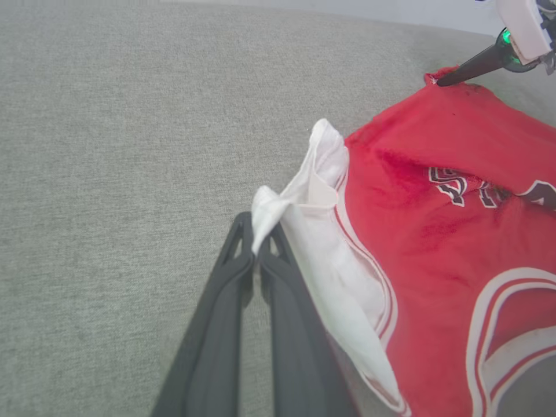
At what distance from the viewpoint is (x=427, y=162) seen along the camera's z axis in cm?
22.8

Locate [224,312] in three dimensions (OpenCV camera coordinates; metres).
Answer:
(-0.012, 0.024, 0.065)

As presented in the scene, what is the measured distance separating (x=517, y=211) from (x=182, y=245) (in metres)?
0.266

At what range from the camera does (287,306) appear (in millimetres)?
68

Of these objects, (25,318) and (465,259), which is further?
(465,259)

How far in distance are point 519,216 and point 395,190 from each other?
0.112 metres

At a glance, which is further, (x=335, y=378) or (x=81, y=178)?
(x=81, y=178)

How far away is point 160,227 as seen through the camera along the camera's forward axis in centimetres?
17.2

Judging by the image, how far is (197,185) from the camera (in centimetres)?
19.0

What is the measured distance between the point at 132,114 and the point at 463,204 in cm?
26.9

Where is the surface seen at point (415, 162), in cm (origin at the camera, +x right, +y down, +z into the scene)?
(11.1, -3.7, 22.9)

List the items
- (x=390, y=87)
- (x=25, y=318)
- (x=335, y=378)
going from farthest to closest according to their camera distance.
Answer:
(x=390, y=87)
(x=25, y=318)
(x=335, y=378)

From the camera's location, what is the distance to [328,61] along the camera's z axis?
0.982 feet

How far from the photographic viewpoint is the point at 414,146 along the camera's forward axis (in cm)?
23.3

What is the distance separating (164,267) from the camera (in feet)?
0.533

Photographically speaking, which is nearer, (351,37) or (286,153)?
(286,153)

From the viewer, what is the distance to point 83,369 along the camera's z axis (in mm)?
135

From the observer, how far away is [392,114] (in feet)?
0.828

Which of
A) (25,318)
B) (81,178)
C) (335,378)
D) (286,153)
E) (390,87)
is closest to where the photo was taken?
(335,378)

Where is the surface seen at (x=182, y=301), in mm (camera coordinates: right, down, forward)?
(-53, 52, 158)

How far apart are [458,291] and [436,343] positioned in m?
0.041

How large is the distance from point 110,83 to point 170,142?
8.2 cm
